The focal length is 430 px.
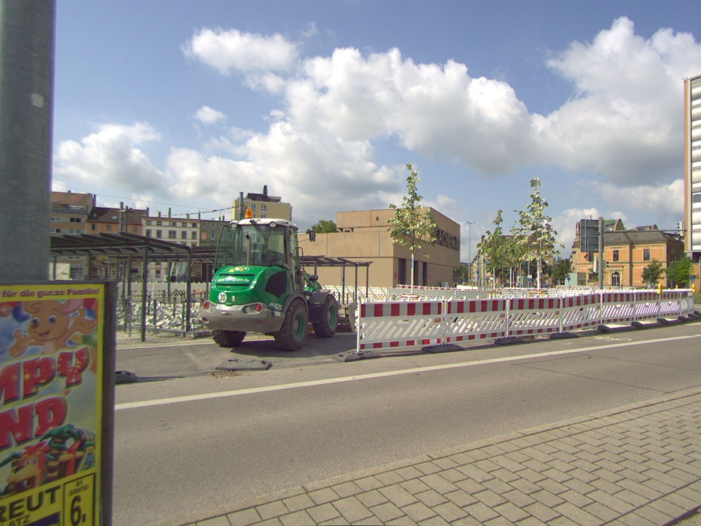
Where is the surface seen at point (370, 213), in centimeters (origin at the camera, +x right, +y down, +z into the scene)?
(182, -435, 3949)

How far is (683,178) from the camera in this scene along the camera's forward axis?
256 ft

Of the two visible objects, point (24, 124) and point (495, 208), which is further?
point (495, 208)

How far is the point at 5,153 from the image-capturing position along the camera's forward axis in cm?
131

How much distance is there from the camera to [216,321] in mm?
8440

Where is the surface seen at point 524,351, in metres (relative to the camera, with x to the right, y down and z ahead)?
(3.49, 1.71, 8.62)

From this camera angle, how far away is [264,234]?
29.8 ft

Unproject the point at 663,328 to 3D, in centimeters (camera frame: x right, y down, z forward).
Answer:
(918, 186, 1256)

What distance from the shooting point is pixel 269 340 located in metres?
9.85

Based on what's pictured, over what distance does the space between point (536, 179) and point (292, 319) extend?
48.5 ft

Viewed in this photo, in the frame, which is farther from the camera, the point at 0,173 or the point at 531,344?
the point at 531,344

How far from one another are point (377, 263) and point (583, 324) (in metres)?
17.3

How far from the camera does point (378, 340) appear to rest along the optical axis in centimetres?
872

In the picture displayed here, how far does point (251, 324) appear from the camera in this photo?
825cm

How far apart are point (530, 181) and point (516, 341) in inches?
450

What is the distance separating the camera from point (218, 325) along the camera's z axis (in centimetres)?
846

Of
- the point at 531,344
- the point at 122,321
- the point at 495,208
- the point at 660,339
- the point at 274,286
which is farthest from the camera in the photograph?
the point at 495,208

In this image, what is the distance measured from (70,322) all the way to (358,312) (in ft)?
15.5

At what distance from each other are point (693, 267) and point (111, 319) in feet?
265

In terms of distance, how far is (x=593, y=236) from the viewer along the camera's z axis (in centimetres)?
3208

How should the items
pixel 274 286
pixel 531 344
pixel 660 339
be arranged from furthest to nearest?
1. pixel 660 339
2. pixel 531 344
3. pixel 274 286

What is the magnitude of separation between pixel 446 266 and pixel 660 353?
116ft

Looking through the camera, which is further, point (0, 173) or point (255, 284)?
point (255, 284)
